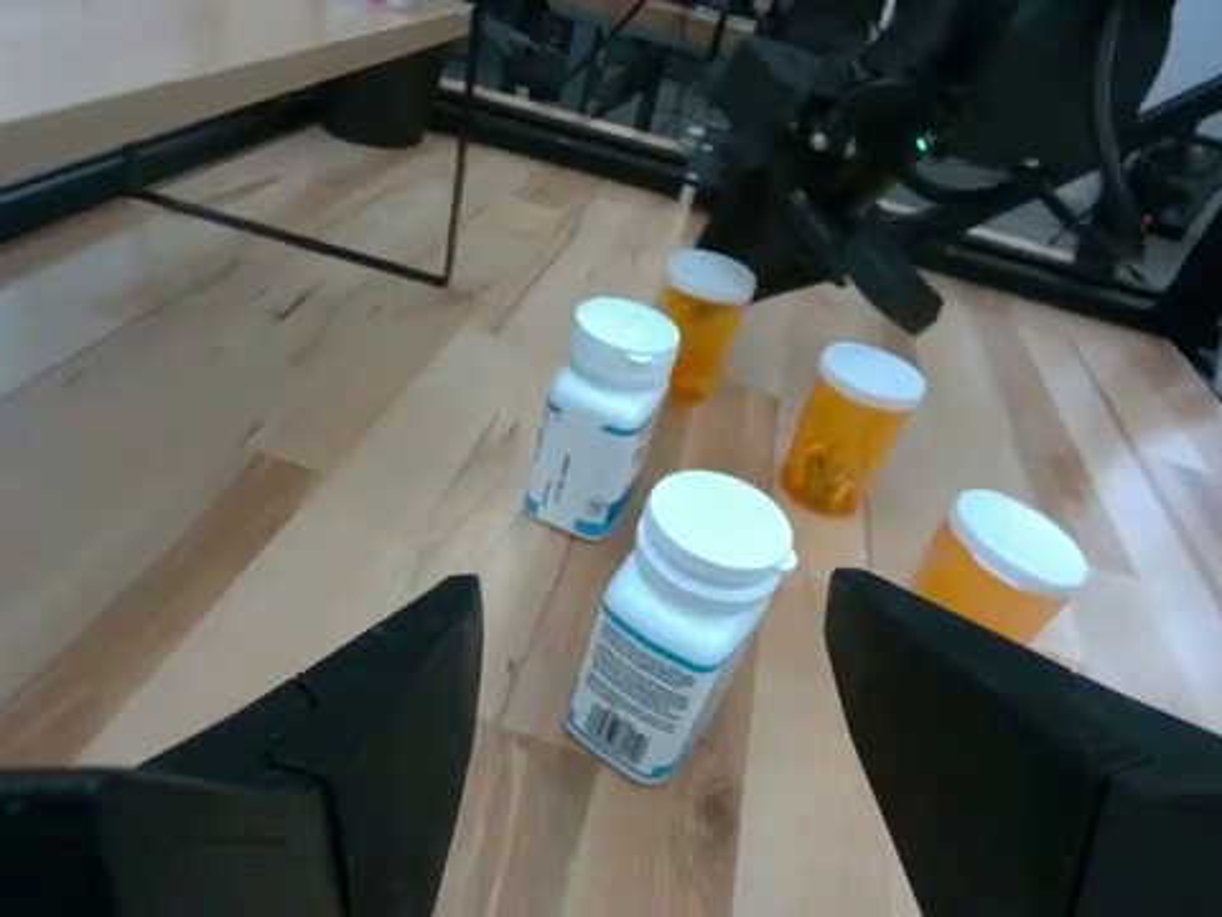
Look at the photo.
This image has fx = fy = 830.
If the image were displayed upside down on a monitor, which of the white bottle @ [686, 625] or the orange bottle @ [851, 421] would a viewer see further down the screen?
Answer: The orange bottle
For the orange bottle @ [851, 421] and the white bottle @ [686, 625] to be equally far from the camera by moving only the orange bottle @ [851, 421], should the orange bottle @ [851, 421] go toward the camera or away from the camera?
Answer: Toward the camera
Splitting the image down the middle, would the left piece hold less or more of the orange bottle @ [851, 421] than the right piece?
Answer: Less
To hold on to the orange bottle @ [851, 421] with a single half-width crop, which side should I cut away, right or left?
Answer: Left
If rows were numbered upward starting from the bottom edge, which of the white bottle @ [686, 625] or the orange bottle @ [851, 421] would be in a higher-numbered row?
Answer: The orange bottle
